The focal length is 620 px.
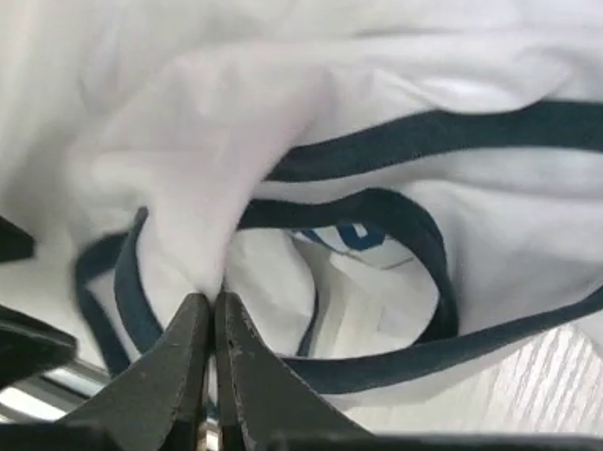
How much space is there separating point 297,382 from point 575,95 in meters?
0.164

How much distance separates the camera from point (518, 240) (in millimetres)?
234

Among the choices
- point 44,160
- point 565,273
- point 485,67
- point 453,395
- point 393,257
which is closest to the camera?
point 485,67

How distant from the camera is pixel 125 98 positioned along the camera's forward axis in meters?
0.291

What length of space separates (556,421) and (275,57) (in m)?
0.194

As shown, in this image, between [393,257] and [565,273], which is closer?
[565,273]

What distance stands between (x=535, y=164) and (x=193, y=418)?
0.590 ft

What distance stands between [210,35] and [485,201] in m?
0.128

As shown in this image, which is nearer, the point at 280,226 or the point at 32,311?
the point at 280,226

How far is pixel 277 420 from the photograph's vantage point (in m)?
0.078

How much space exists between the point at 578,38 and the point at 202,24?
0.463 feet

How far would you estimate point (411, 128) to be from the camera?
0.221 metres

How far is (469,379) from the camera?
0.926 ft

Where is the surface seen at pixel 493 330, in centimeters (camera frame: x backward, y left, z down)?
(-24.2, -7.1, 3.9)

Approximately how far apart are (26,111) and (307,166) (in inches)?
7.01

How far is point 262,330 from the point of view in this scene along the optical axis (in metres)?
0.290

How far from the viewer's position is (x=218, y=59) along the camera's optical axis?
8.84 inches

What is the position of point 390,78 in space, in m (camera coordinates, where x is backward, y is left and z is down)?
(-0.218, -0.030, -0.051)

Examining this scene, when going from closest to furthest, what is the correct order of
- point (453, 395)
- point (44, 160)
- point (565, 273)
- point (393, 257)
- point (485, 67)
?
point (485, 67) < point (565, 273) < point (393, 257) < point (453, 395) < point (44, 160)

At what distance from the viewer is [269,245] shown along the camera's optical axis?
0.902 feet

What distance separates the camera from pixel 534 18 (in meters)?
0.211

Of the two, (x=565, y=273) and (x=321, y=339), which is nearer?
(x=565, y=273)

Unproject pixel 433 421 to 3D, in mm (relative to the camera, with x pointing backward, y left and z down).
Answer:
(-285, -58, 88)
